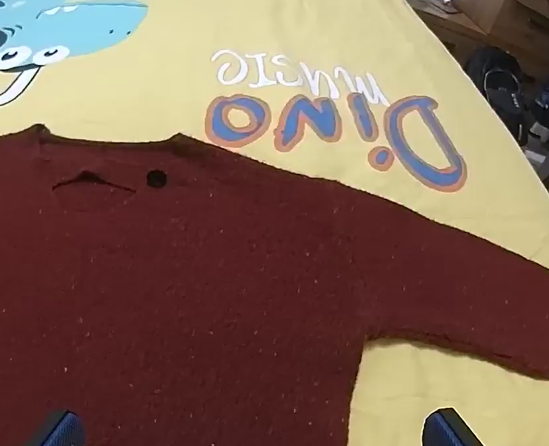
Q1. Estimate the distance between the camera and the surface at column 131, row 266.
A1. 34.2 cm

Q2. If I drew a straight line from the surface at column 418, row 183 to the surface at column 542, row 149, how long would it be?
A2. 185.7 cm

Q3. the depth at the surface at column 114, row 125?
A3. 47.3 cm

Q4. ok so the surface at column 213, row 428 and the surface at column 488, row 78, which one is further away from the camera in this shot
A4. The surface at column 488, row 78

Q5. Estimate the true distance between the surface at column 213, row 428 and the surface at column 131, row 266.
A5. 15.7 cm

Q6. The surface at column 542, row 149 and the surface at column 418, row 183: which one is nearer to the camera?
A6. The surface at column 418, row 183

